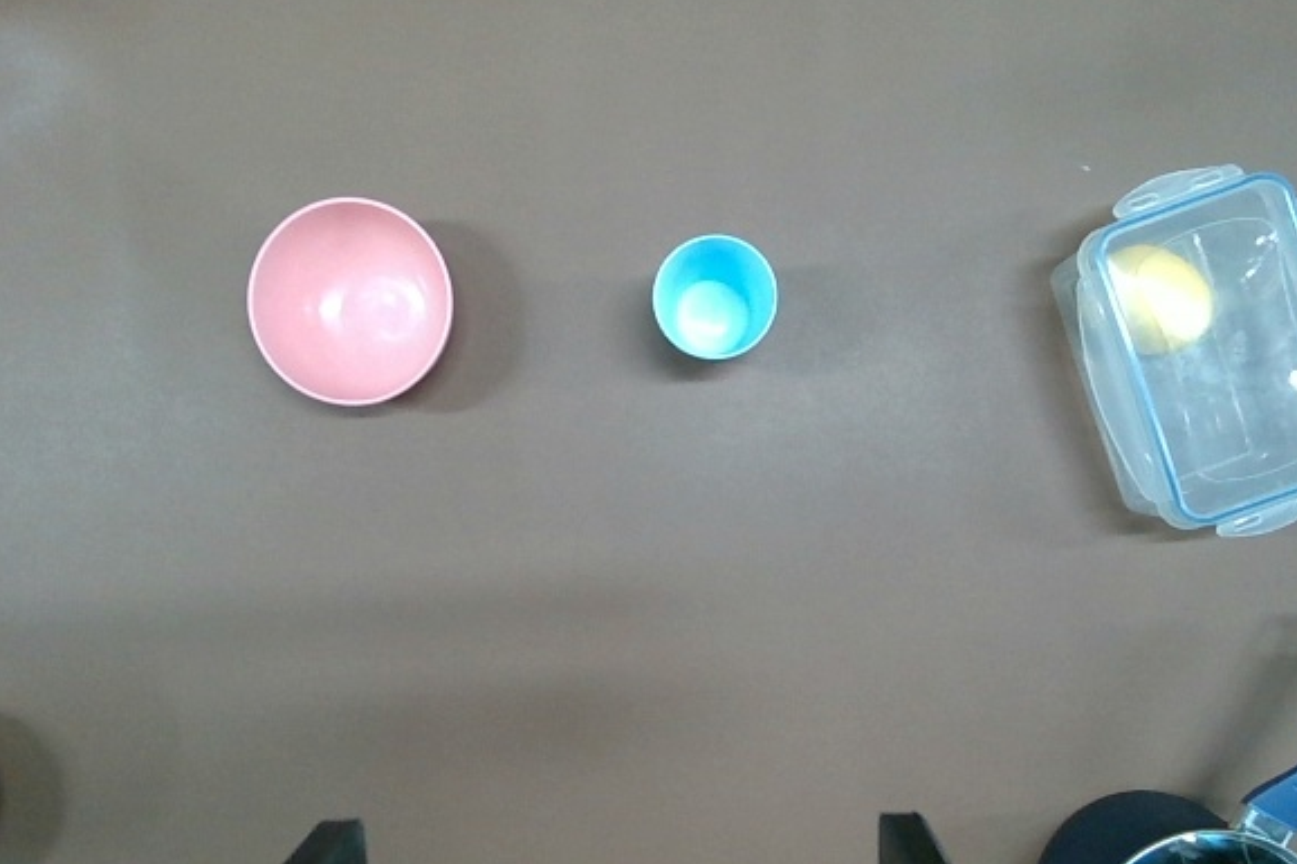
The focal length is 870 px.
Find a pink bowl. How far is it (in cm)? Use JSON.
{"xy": [351, 288], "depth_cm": 60.1}
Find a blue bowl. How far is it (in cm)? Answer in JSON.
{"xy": [714, 288], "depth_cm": 60.3}
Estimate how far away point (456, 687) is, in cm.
63.1
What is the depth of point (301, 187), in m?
0.61
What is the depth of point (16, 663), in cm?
63.3
